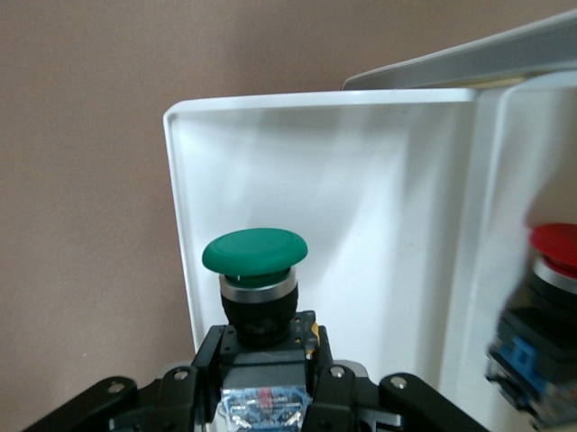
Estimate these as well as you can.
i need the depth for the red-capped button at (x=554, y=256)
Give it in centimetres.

Seen from the camera, the red-capped button at (x=554, y=256) lies at a depth of 13.3 centimetres.

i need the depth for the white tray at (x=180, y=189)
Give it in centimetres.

Seen from the camera, the white tray at (x=180, y=189) lies at a depth of 16.8 centimetres.

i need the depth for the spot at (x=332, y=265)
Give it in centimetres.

Seen from the camera, the spot at (x=332, y=265) lies at a depth of 21.6 centimetres.

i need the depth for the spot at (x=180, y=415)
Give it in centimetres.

Seen from the camera, the spot at (x=180, y=415) lies at a depth of 8.9 centimetres.

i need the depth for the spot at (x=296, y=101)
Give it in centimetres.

Seen from the camera, the spot at (x=296, y=101) lies at a depth of 14.3 centimetres.

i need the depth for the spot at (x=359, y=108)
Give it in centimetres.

Seen from the camera, the spot at (x=359, y=108) lies at a depth of 17.7 centimetres.

